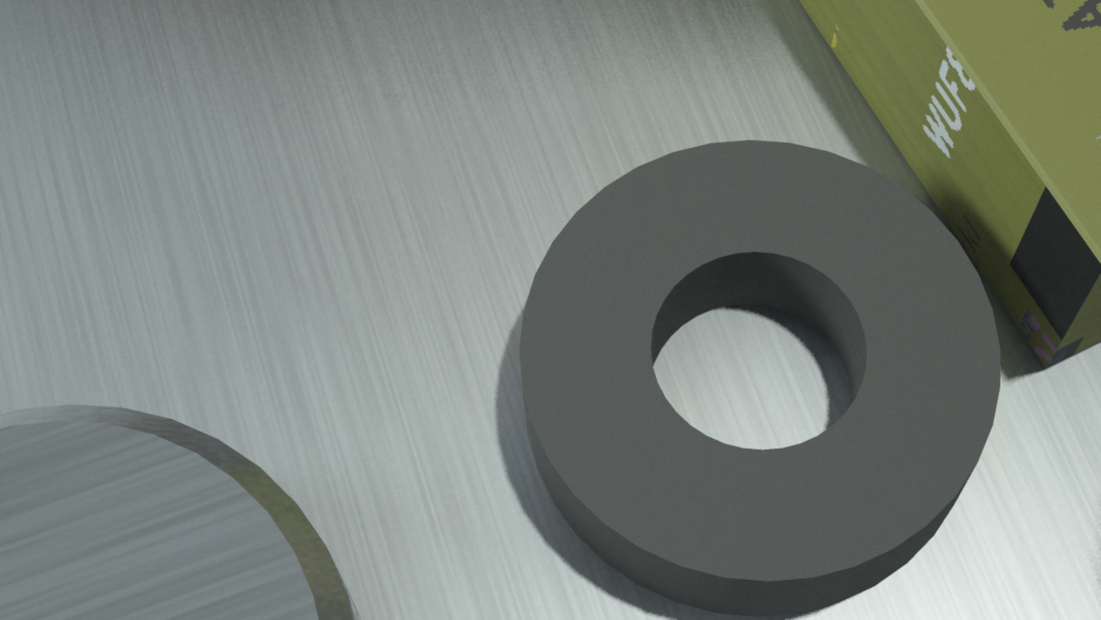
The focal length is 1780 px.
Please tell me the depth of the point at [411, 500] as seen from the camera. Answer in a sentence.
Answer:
The picture puts the point at [411, 500] at a depth of 10.9 inches.
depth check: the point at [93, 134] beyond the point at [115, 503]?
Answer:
yes
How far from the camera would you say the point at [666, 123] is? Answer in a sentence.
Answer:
The distance between the camera and the point at [666, 123] comes out to 11.9 inches.
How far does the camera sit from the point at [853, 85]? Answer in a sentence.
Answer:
The picture puts the point at [853, 85] at a depth of 12.0 inches.
